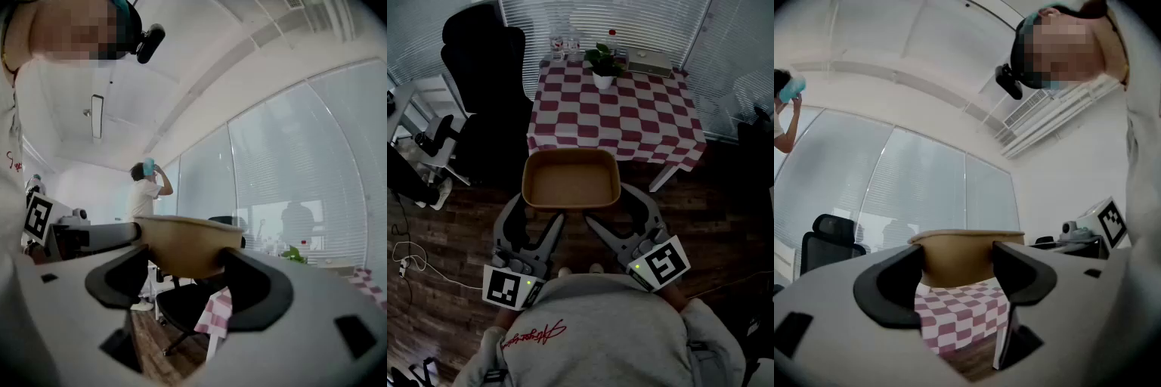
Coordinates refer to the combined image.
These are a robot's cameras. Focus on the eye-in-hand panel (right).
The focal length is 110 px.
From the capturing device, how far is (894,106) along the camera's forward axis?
3.703 feet

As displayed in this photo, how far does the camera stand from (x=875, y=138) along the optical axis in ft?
2.997

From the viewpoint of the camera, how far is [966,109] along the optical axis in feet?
6.098

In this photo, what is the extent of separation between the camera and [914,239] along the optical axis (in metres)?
0.090

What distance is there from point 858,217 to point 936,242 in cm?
103.8

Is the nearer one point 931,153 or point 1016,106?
point 931,153

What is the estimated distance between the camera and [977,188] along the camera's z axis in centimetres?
150.1

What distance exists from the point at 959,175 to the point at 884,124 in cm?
111.3

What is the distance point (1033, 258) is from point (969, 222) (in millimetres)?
1249

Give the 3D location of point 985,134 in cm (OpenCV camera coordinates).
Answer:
(35.3, -112.1, 204.7)

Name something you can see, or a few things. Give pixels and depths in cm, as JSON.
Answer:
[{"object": "container", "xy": [959, 258], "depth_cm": 8.0}]

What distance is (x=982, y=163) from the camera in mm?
1727

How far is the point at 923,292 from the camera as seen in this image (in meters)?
0.512

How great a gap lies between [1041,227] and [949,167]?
5.424ft

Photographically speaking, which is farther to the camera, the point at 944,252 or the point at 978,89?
the point at 978,89

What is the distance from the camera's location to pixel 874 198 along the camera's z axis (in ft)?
2.605

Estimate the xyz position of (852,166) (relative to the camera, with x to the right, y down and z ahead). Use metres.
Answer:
(-1.030, -0.245, 0.723)

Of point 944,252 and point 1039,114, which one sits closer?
point 944,252
